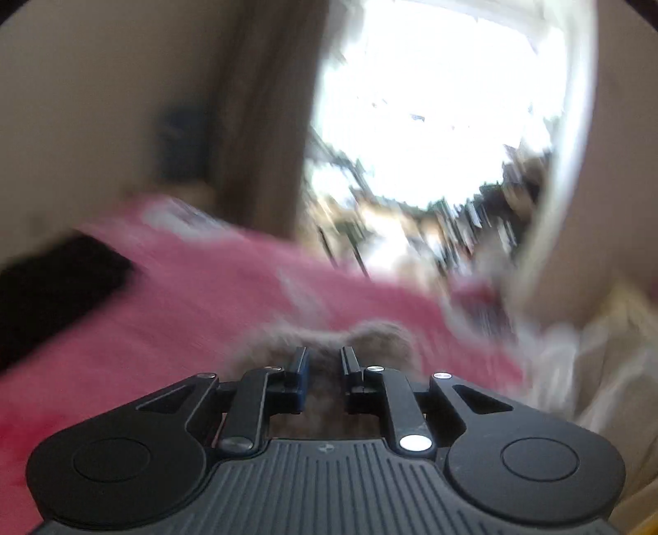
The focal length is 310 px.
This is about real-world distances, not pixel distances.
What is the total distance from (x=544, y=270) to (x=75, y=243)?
155.6cm

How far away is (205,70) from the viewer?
1.136 metres

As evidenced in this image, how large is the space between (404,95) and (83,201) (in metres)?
2.475

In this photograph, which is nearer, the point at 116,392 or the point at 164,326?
the point at 116,392

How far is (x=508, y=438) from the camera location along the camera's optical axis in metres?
0.051

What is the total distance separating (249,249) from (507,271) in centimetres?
136.6

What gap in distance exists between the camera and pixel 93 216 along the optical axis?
0.936 m

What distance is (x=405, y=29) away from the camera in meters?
1.927

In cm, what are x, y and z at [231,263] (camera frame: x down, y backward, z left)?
(-2.7, -43.7, 14.8)

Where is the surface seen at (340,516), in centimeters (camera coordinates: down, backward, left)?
(3.8, -3.8, -0.1)

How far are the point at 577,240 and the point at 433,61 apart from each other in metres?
1.978

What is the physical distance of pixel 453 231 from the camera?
175.4 centimetres

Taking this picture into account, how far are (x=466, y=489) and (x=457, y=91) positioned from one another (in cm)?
279.6

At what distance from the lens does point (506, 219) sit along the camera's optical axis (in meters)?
1.451

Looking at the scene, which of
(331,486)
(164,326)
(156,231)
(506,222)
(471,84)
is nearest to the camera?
(331,486)

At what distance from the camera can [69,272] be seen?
0.995ft

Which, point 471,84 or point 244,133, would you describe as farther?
point 471,84

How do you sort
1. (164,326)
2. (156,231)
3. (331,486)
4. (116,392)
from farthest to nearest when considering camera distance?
(156,231), (164,326), (116,392), (331,486)

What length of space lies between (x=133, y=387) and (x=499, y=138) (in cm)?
277.6

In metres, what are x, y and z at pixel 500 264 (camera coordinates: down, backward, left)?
(-0.086, -1.386, -0.856)

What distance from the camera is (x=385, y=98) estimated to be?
2293mm

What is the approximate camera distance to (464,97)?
205.6 cm

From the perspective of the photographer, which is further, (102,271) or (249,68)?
(249,68)
